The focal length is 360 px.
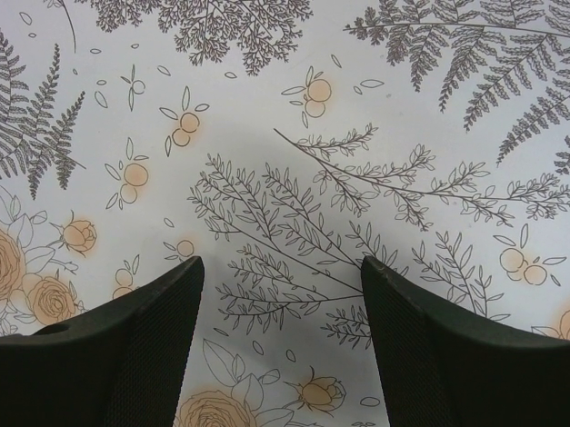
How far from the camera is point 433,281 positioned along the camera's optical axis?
0.147m

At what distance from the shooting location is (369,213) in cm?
15.1

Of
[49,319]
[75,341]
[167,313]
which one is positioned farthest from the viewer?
[49,319]

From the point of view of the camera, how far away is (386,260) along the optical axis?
0.493ft

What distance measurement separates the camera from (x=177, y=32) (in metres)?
0.165

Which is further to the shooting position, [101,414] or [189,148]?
[189,148]

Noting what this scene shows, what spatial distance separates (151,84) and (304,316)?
12.8 centimetres

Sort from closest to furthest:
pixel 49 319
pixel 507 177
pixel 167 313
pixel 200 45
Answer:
pixel 167 313 → pixel 507 177 → pixel 200 45 → pixel 49 319

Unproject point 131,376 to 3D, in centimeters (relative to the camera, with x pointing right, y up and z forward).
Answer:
(-3.5, -3.7, 8.0)

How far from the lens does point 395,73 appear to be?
0.147 m

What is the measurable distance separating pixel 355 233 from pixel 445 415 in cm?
8.8

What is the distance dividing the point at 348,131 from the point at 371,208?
34 millimetres

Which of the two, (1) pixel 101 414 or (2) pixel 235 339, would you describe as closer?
(1) pixel 101 414

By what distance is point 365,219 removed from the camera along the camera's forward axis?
15.1cm

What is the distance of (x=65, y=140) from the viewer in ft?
0.583

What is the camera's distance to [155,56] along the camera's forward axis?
16.7cm

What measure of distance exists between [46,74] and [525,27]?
21.6cm

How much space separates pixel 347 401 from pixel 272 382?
0.035 m

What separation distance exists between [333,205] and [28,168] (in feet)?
0.514

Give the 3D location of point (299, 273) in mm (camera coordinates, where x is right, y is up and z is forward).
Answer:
(6, -26, 158)

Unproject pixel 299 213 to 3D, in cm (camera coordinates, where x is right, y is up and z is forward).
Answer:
(0.6, 0.0, 15.7)

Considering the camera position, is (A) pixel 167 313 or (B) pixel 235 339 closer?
(A) pixel 167 313

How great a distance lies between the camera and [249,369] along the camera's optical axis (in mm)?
163
